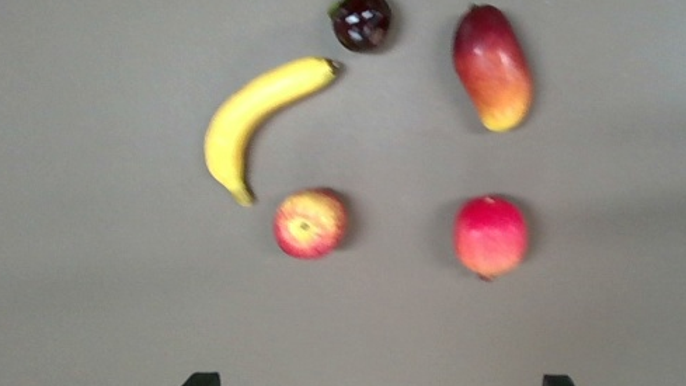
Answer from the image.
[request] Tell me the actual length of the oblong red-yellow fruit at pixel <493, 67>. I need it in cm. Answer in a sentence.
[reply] From one end to the other, the oblong red-yellow fruit at pixel <493, 67> is roughly 11.7cm.
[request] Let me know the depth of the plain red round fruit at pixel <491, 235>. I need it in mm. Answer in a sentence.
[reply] The z-distance from the camera to the plain red round fruit at pixel <491, 235> is 531mm.
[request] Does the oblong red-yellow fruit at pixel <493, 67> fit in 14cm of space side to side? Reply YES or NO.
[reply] YES.
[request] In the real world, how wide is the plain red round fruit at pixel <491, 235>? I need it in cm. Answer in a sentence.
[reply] The span of the plain red round fruit at pixel <491, 235> from edge to edge is 7.5cm.
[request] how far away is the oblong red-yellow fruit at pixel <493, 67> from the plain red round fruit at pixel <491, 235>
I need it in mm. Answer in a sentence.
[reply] The 3D distance between the plain red round fruit at pixel <491, 235> and the oblong red-yellow fruit at pixel <493, 67> comes to 159mm.
